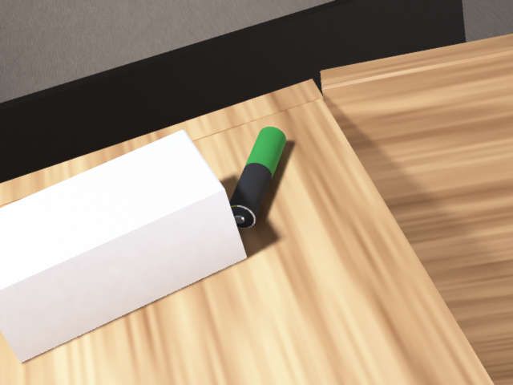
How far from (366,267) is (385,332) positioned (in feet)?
0.089

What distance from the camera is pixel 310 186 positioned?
311 millimetres

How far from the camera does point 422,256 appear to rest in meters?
0.415

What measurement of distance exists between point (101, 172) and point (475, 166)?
0.170 metres

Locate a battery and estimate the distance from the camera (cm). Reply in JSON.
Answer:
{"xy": [256, 176], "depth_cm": 30.6}

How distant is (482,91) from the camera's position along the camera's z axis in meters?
0.357

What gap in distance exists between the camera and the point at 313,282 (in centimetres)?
27.4

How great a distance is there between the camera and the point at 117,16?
3.706m

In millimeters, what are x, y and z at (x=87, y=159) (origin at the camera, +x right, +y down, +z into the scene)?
(-67, -13, 355)

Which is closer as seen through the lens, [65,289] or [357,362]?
[357,362]

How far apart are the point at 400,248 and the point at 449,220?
0.131 meters

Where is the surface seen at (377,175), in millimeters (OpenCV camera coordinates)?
(52, -7, 385)

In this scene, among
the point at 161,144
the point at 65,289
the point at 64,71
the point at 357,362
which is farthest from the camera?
the point at 64,71

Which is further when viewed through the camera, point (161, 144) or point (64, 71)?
point (64, 71)

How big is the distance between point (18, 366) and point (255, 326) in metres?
0.075

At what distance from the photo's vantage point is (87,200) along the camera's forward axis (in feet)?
0.924

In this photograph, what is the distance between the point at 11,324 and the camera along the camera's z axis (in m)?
0.267

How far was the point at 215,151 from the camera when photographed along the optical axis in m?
0.340
